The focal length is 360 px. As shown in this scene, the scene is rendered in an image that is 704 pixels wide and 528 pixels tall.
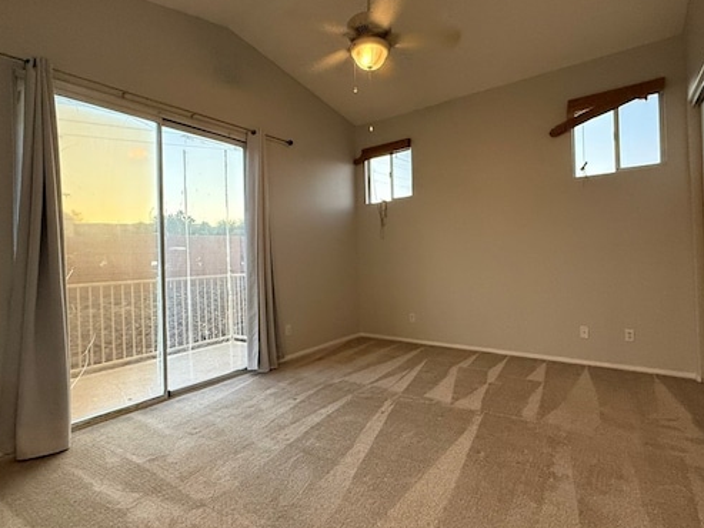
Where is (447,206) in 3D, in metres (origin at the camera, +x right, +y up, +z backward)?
(1.21, 0.73, -4.45)

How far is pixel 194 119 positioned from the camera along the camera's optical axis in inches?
132

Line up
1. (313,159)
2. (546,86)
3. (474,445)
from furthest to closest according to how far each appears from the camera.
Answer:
(313,159), (546,86), (474,445)

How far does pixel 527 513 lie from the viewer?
5.40 ft

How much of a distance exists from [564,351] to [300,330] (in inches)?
116

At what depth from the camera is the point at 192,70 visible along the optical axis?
3308mm

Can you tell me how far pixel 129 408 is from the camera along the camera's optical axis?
2.96 meters

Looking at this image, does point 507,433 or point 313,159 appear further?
point 313,159

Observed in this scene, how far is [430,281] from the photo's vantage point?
466 cm

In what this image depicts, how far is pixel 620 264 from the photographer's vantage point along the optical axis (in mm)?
3411

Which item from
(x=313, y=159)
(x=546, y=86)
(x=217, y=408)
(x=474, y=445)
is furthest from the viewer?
(x=313, y=159)

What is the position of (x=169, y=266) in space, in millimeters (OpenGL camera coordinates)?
(-1688, -11, -3436)

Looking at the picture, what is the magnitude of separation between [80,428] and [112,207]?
1714 mm

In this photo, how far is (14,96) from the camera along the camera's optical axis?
95.0 inches

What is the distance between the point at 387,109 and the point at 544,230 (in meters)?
2.51

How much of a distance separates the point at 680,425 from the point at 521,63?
11.2ft

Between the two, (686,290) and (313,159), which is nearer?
(686,290)

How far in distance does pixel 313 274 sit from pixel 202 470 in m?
2.71

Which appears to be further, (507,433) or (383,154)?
(383,154)

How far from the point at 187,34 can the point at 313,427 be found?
351 cm

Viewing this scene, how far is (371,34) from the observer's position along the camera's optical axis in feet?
7.66

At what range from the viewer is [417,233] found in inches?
186

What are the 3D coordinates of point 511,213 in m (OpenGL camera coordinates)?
(1.82, 0.58, -4.00)
